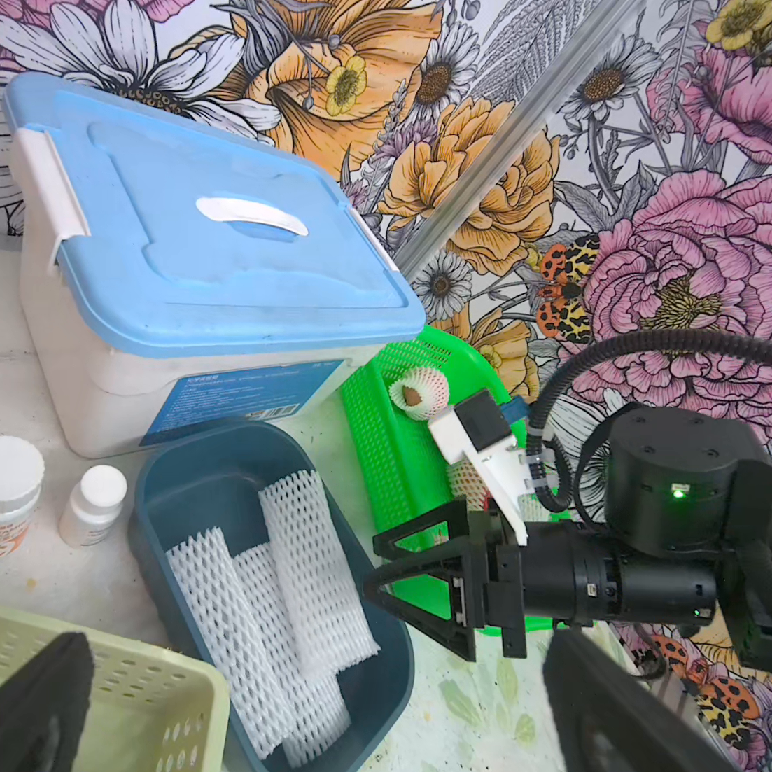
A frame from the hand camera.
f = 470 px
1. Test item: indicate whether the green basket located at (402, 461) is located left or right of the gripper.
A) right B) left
A
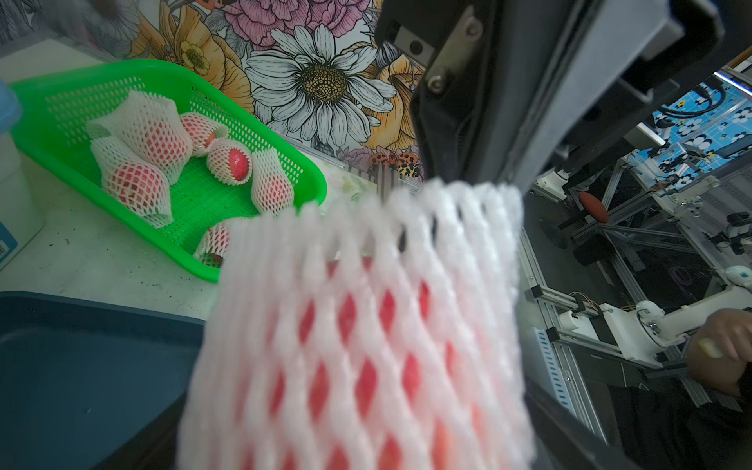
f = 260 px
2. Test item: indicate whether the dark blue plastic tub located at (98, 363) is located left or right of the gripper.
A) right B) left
B
